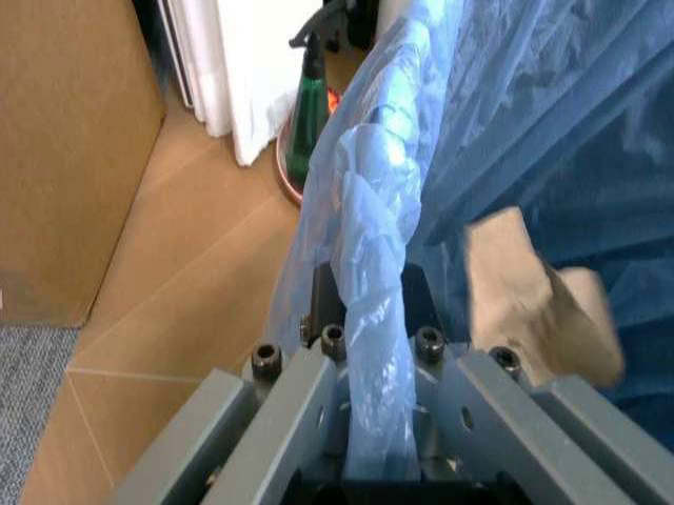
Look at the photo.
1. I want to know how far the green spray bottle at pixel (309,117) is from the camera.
49.1 cm.
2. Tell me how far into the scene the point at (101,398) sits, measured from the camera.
42.9 cm.
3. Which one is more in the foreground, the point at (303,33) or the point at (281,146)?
The point at (303,33).
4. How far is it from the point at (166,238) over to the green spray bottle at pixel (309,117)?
26.0 cm.
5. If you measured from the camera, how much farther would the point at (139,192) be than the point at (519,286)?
40.9 cm.
